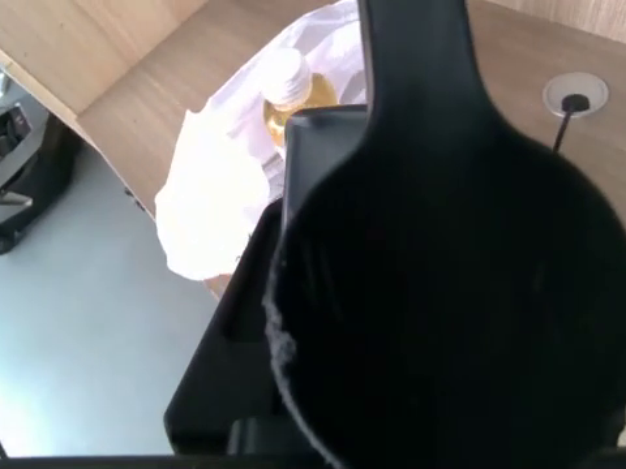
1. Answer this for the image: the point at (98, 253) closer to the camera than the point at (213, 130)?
Nope
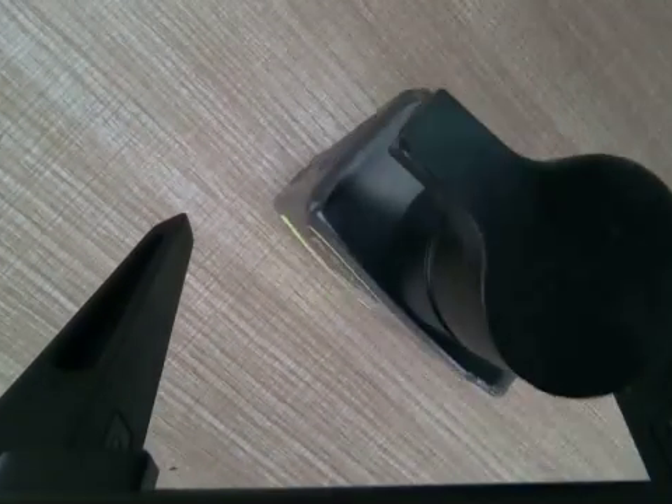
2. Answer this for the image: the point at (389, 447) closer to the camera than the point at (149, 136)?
Nope
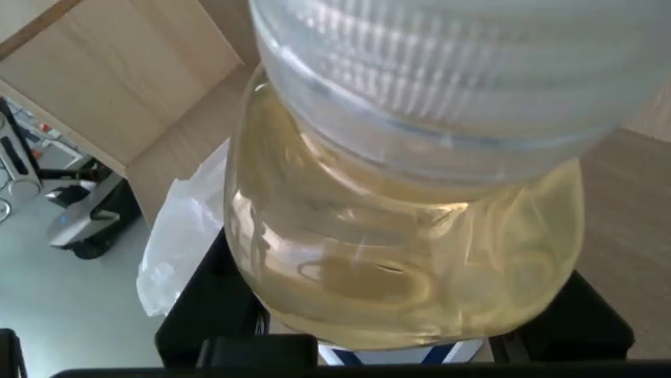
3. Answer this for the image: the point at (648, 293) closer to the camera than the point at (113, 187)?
Yep
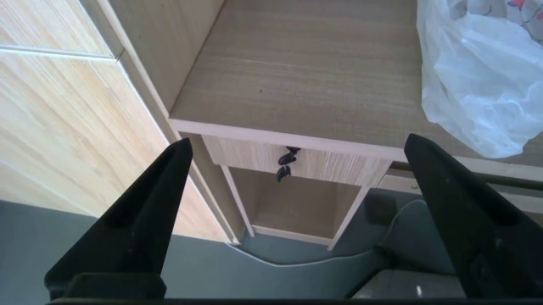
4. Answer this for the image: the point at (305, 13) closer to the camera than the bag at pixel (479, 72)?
Nope
